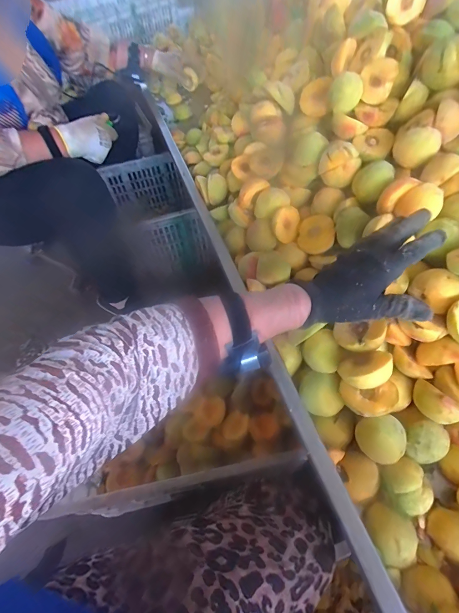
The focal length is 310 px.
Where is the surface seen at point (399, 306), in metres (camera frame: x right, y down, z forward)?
(0.184, 0.000, 0.331)

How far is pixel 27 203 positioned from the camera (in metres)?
0.827

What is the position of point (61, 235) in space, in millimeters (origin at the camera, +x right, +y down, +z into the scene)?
(-570, -242, 1047)

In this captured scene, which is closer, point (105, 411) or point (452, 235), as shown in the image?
point (105, 411)

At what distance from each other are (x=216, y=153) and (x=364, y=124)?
0.331m

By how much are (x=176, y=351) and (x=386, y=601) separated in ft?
1.036

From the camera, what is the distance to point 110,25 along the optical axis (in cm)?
120.4

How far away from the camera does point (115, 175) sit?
1118 mm

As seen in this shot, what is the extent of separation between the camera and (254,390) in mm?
640

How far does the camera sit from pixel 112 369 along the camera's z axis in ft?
0.848

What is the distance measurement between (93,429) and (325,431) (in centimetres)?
29.2

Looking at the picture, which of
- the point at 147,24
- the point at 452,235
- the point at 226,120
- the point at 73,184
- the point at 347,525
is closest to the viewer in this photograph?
the point at 347,525

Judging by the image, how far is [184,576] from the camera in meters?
0.341

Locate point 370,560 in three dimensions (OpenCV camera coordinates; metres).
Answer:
(0.144, 0.259, 0.313)

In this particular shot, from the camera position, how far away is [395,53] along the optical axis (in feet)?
1.802

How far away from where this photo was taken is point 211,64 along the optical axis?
1.105 meters

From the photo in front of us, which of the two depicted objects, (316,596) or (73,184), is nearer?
(316,596)

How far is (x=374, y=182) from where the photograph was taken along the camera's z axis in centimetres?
45.5

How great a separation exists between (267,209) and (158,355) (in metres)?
0.347

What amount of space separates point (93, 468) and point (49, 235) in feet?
3.065

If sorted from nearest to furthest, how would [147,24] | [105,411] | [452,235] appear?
[105,411] < [452,235] < [147,24]

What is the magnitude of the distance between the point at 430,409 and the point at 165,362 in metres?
0.317
